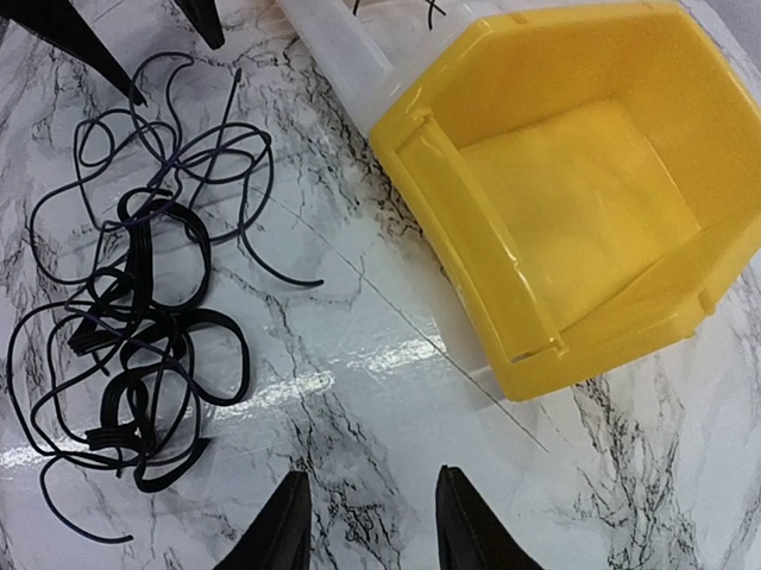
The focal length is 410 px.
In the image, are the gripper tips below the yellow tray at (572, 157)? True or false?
true
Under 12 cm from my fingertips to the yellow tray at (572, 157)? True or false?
false
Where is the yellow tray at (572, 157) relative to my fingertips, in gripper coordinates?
right 10.6 cm, then up 6.3 cm, then forward 14.0 cm
